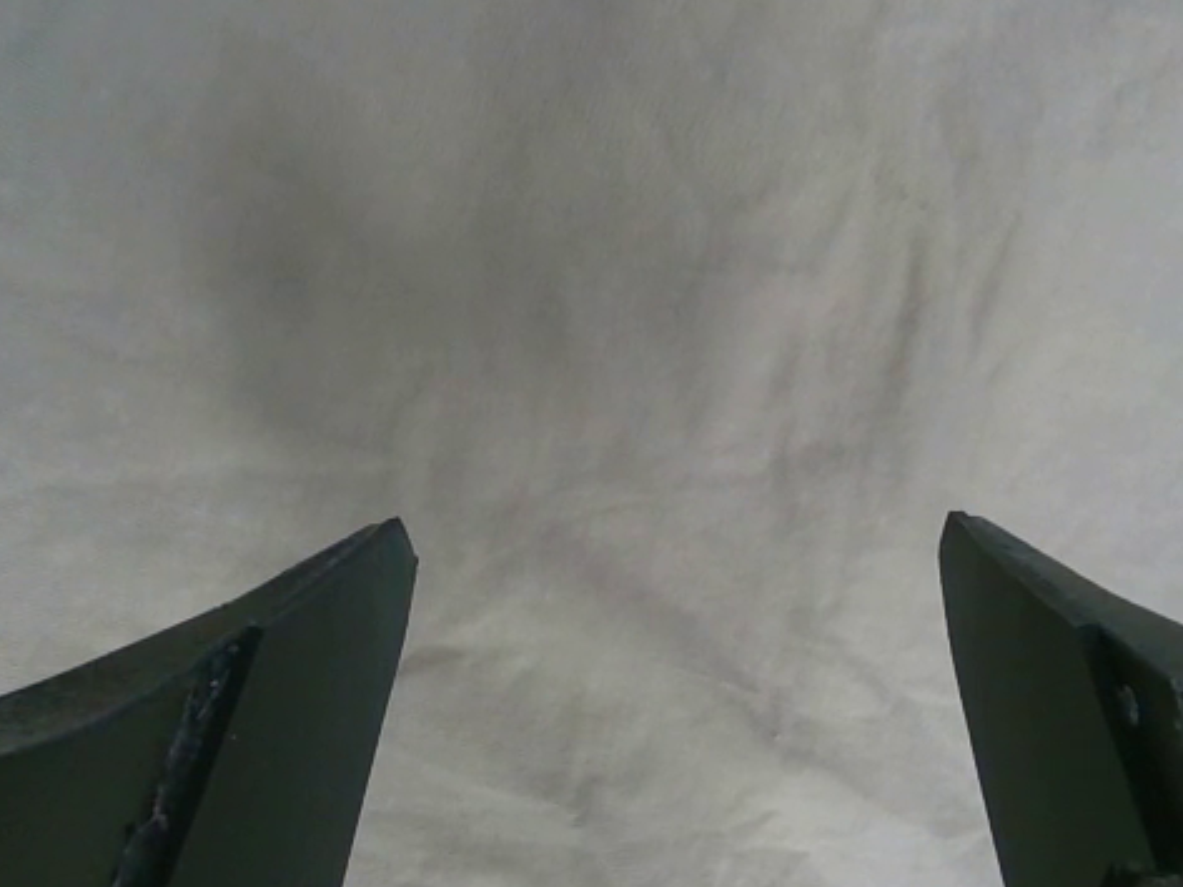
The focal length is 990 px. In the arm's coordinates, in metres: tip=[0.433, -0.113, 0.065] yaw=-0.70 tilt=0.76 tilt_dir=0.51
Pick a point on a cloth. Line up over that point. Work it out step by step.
Cloth: pixel (660, 206)
Spot straight below the gripper: (593, 472)
Offset right in the picture ≈ 0.014 m
Offset up in the picture ≈ 0.052 m
Picture right, in the arm's axes = (cos(yaw), sin(yaw)) = (cos(-0.70), sin(-0.70)) = (0.765, -0.644)
Picture up, in the arm's axes = (-sin(yaw), cos(yaw)) = (0.644, 0.765)
Move = offset right · picture right + offset up · picture up = 0.014 · (0.765, -0.644) + 0.052 · (0.644, 0.765) = (0.044, 0.031) m
New position = tip + move = (0.433, -0.113) + (0.044, 0.031) = (0.477, -0.082) m
Length of the move = √(0.044² + 0.031²) = 0.054 m
Lined up already (within 0.02 m)? 0.054 ≥ 0.02, so no
